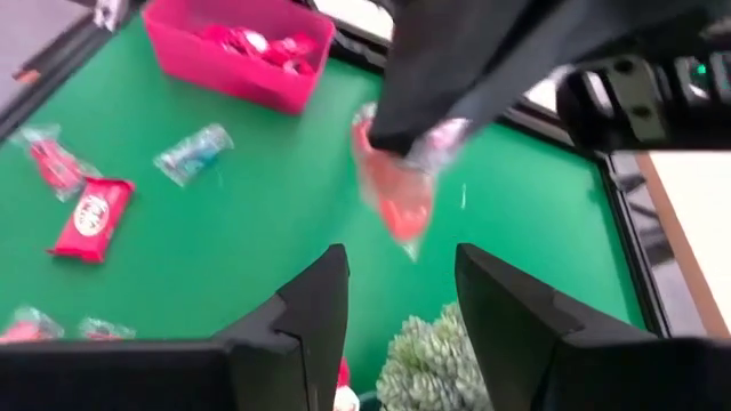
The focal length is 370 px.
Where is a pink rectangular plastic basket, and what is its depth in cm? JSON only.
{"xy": [194, 58], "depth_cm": 40.4}
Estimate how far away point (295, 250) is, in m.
0.358
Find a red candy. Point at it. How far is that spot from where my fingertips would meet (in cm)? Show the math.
Where the fingertips would meet: at (400, 267), depth ≈ 10.9 cm
Red candy: at (82, 243), depth ≈ 28.8 cm
Ahead = object depth - fingertip depth = 28.8 - 10.9 = 17.9 cm
Right of the fingertips ≈ -23.2 cm
Down from the fingertips ≈ 1.2 cm
Distance = √(ahead² + right² + down²) = √(17.9² + (-23.2)² + 1.2²) = 29.3 cm
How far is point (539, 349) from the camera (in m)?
0.063
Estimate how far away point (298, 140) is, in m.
0.434
